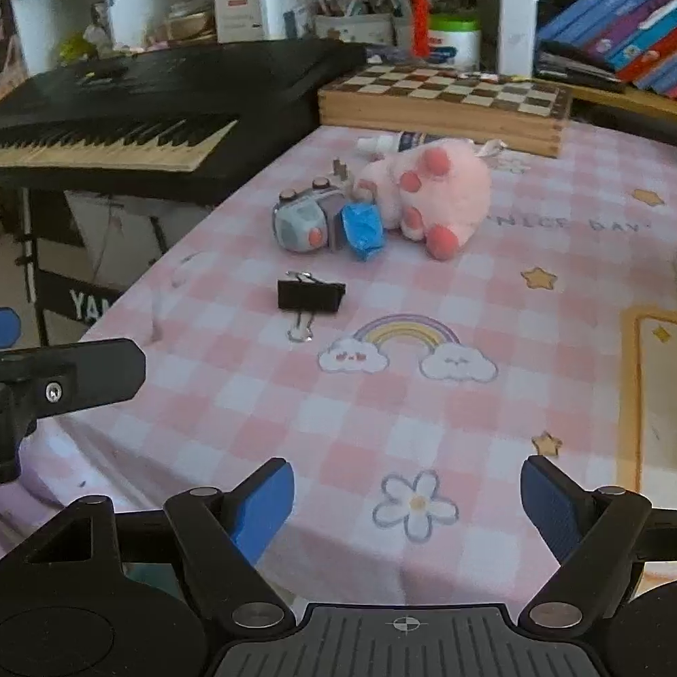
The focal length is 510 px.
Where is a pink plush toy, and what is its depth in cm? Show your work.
Position in the image: (431, 192)
Edge pixels: (401, 153), (470, 235)
Size in pixels = √((470 - 401)² + (235 - 153)²) = 107 px
Physical size ≈ 8.0 cm
Distance from the camera = focal length · physical size / size in pixels = 510 · 8.0 / 107 = 38.1 cm
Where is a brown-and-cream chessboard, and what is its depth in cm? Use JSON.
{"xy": [518, 111], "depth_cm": 48.8}
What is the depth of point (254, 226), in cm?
41.1
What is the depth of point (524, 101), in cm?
51.1
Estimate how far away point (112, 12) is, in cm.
73.2
